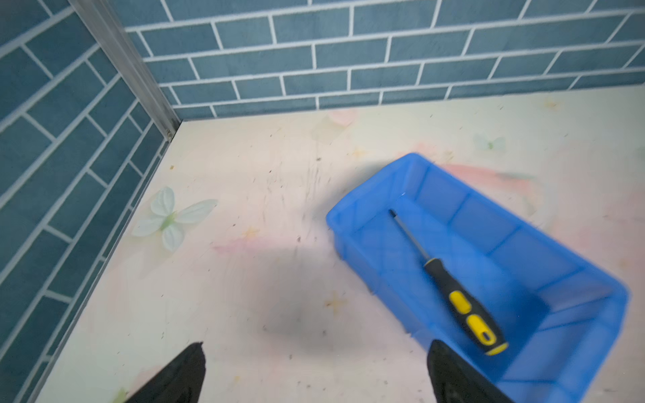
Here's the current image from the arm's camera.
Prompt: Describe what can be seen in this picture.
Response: A blue bin holding a black and yellow screwdriver sits on a pale table with a floral and butterfly pattern, in front of blue-grey walls with a brick pattern, with dark gripper tips at the bottom edge.

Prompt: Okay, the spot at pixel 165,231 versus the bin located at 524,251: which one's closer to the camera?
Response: The bin located at 524,251 is closer to the camera.

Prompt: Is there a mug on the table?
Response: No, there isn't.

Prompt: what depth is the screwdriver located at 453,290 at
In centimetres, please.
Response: It's about 21.4 cm away.

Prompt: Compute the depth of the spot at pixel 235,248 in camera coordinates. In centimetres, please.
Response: Maybe 28.6 cm.

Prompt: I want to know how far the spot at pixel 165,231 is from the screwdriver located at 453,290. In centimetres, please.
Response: Close to 35.7 cm.

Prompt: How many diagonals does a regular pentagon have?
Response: Five.

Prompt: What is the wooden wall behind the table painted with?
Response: It isn't wooden; it has a brick or tile pattern.

